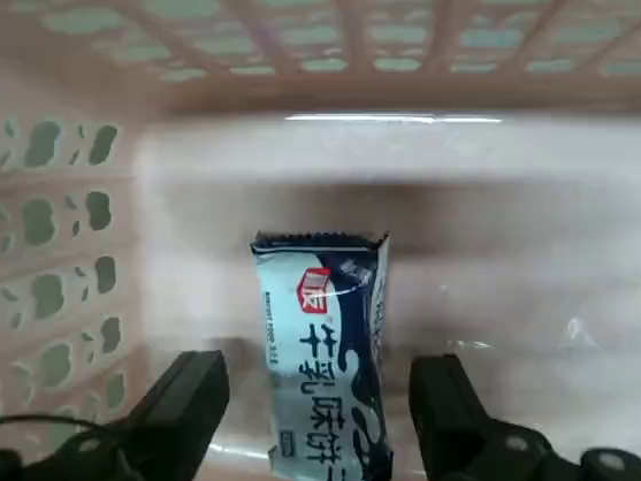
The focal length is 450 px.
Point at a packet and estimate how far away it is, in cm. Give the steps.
Location: (321, 281)
Edge pixels: (267, 360), (379, 358)
Size in the image = √((379 − 267)² + (360 − 358)²) = 112 px
Actual size ≈ 3.9 cm
Distance from the camera = focal length × actual size ÷ size in the image = 450 × 3.9 ÷ 112 = 15.7 cm
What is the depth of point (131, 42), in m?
0.109
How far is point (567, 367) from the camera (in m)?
0.167
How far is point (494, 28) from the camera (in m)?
0.102
